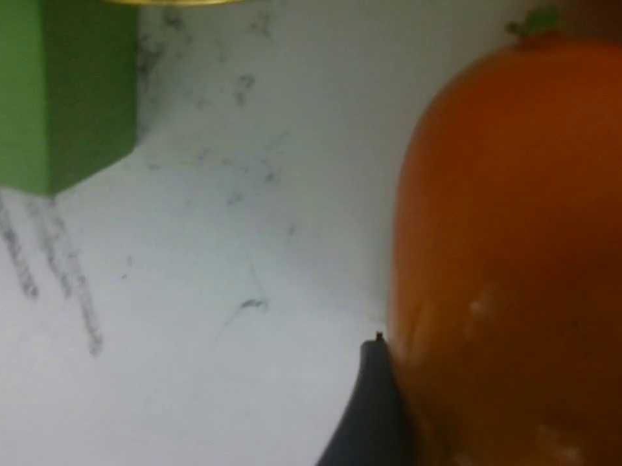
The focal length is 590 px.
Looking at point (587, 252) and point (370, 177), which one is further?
point (370, 177)

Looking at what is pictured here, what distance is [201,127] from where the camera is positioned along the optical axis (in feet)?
0.422

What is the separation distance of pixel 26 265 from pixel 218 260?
52 mm

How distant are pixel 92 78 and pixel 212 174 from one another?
0.111 ft

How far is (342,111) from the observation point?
0.400 feet

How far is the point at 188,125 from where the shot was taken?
0.129 metres

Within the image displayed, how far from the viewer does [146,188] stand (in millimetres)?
137

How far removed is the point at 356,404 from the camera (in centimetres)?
9.0

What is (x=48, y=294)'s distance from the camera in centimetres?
15.5

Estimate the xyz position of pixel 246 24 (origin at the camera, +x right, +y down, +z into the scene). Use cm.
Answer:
(-1.3, -4.1, 11.8)

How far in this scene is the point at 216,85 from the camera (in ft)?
0.407

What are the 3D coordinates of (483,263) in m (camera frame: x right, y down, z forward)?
(0.026, 0.005, 0.088)

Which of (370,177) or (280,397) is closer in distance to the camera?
(370,177)

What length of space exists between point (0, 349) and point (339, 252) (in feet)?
0.334

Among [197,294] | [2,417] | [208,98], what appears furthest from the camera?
[2,417]

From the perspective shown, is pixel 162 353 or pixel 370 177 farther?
pixel 162 353

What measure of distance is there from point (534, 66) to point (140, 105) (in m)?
0.080

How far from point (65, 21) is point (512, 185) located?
75mm

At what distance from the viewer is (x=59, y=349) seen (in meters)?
0.162

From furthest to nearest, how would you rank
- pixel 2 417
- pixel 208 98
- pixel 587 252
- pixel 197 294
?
pixel 2 417 → pixel 197 294 → pixel 208 98 → pixel 587 252

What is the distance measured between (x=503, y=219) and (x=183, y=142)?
0.073 metres

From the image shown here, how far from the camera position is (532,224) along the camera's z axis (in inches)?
3.38

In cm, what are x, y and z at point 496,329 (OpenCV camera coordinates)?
(2.7, 1.4, 8.5)
